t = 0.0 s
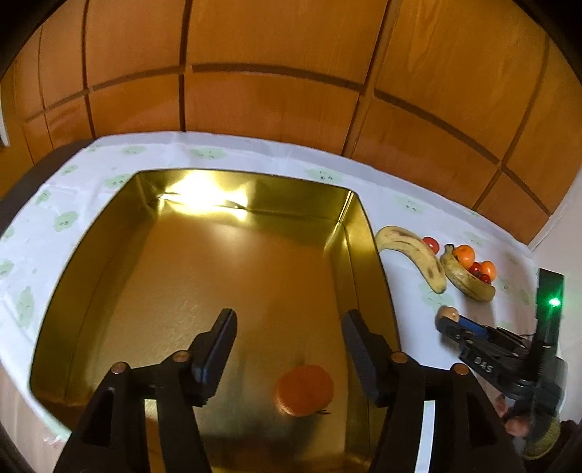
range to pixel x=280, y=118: 39.2 cm.
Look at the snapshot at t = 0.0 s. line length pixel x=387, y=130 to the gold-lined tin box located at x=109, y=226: 48.8 cm.
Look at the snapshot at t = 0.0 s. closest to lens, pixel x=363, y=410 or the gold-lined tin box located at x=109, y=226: Pixel x=363, y=410.
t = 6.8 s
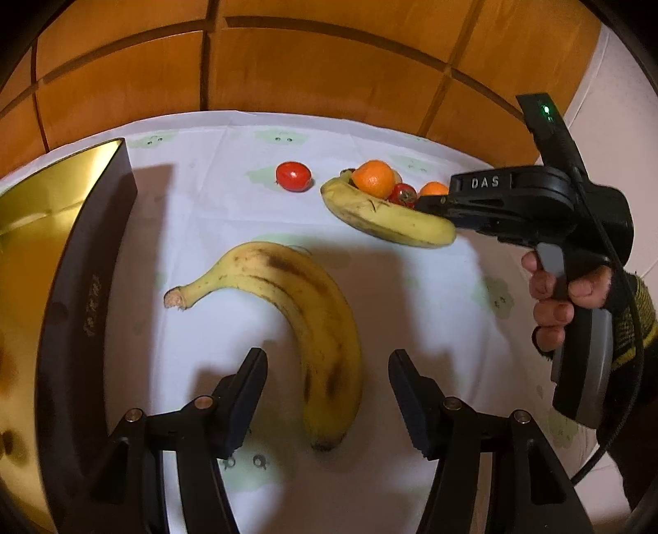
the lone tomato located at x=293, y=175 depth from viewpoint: 19.7 cm.
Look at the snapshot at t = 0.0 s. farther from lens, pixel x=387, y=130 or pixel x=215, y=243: Pixel x=387, y=130.
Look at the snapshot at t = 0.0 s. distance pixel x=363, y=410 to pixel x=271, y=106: 49.1 cm.
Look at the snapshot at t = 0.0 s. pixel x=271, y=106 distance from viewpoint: 37.5 cm.
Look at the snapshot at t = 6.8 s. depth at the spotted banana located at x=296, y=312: 12.4 cm.
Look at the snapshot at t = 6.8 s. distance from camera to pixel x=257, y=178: 20.9 cm.
